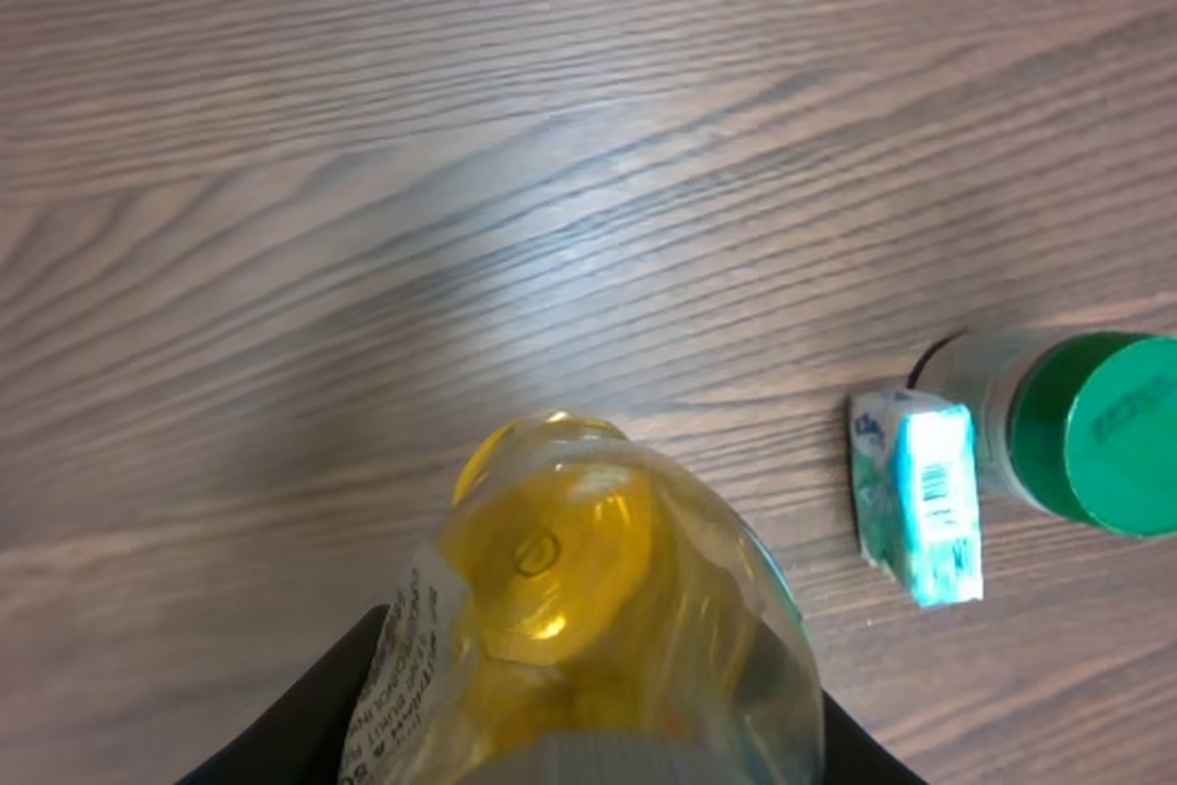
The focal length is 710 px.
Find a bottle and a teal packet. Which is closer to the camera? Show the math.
Bottle: at (1108, 413), depth ≈ 22.3 cm
Teal packet: at (909, 428), depth ≈ 25.2 cm
Compare the depths: 22.3 < 25.2
Answer: bottle
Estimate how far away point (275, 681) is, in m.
0.286
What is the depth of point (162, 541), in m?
0.275
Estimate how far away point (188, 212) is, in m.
0.263
